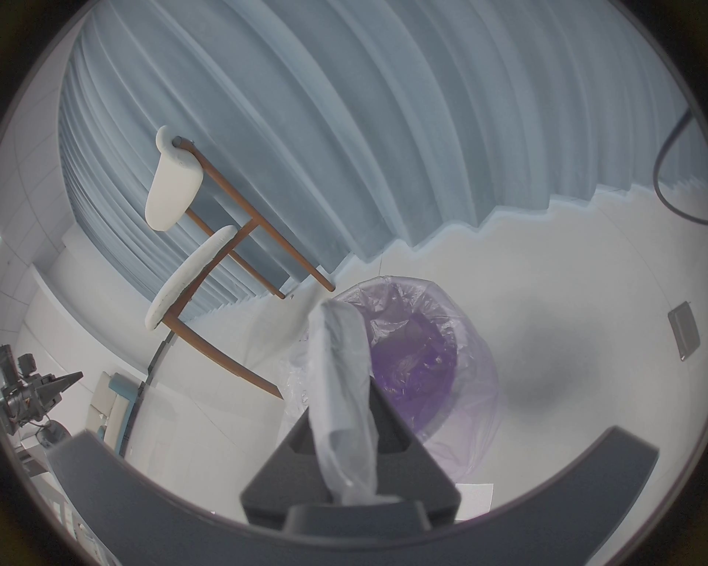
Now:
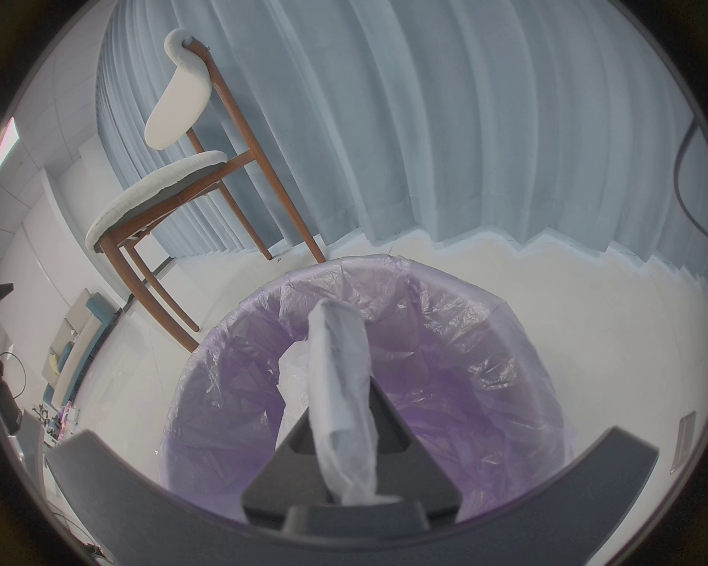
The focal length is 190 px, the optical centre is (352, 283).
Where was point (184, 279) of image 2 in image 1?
[205, 337]
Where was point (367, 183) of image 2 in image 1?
[348, 219]
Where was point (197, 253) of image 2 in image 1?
[208, 311]
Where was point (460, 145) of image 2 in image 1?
[407, 172]
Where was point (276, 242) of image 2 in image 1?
[284, 282]
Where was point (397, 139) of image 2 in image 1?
[360, 178]
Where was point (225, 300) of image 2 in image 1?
[256, 342]
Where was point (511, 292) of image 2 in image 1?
[476, 266]
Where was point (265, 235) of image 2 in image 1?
[273, 278]
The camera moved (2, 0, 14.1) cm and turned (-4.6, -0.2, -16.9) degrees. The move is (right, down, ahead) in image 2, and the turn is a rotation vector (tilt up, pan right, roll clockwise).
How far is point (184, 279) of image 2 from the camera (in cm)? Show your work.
Match in image 1: (205, 337)
Lens distortion: too large to triangulate
Estimated depth ≈ 116.2 cm
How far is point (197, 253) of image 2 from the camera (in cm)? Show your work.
Match in image 1: (208, 311)
Lens distortion: too large to triangulate
Estimated depth ≈ 143.0 cm
